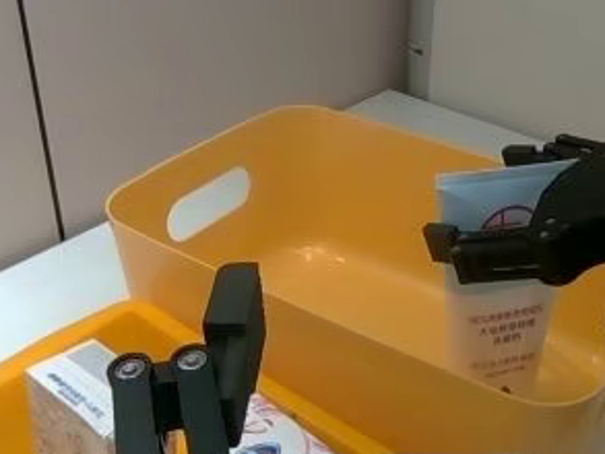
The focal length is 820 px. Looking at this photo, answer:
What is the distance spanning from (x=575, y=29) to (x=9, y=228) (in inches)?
19.08

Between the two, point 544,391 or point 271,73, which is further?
point 271,73

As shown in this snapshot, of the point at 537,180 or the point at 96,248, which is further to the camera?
the point at 96,248

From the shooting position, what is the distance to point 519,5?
2.346 ft

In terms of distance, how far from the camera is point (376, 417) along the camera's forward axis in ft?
1.323

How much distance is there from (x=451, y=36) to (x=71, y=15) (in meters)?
0.383

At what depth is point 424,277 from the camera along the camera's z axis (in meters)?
0.587

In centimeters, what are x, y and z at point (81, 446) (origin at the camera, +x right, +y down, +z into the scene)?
(-9.2, 9.2, 36.1)

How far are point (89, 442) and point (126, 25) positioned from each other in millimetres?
322

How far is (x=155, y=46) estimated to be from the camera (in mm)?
608

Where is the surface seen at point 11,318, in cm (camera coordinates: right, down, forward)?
(-19.1, 6.0, 57.1)

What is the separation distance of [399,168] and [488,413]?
9.57 inches

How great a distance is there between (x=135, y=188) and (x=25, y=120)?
0.350 feet

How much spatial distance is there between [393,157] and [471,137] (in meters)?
0.225

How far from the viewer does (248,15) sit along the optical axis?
2.203ft

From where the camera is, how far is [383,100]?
0.861 metres

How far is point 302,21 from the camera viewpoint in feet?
2.386

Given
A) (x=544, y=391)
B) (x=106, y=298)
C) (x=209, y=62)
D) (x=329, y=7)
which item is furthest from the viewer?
(x=329, y=7)

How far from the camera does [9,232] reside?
59.4 centimetres

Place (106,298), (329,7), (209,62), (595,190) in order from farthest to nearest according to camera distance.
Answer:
(329,7) > (209,62) > (106,298) > (595,190)

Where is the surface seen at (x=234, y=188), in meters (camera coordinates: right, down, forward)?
(-0.057, -0.034, 0.722)

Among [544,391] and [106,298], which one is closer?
[544,391]

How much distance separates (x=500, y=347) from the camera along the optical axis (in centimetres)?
41.0
